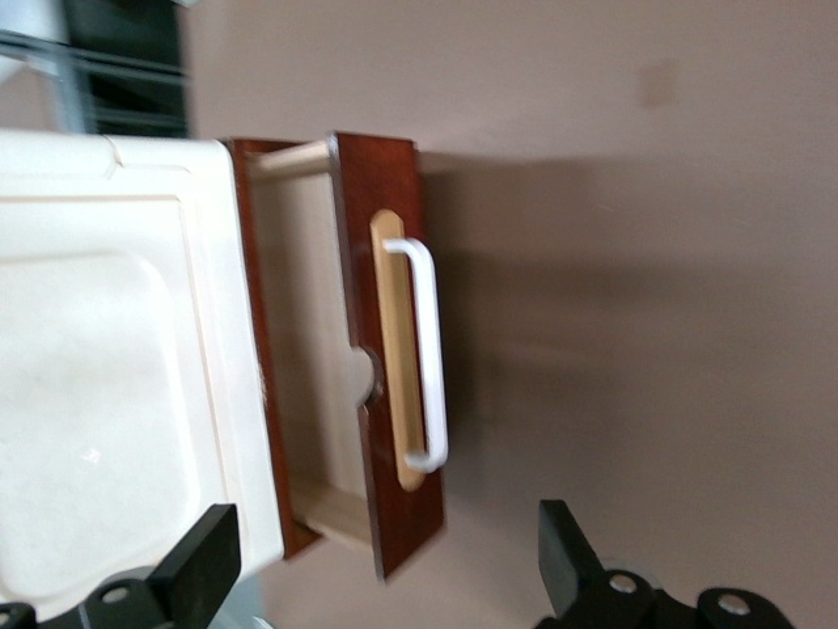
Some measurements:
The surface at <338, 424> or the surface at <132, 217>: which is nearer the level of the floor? surface at <338, 424>
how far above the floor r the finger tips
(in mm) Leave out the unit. 307
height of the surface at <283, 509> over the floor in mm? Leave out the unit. 193
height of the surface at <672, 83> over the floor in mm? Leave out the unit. 0
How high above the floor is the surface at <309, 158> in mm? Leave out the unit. 154
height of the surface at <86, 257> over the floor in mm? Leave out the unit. 298
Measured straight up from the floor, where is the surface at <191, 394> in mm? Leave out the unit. 251
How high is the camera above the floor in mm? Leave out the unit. 410
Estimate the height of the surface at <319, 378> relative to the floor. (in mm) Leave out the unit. 138
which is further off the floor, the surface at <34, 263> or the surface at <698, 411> surface at <34, 263>
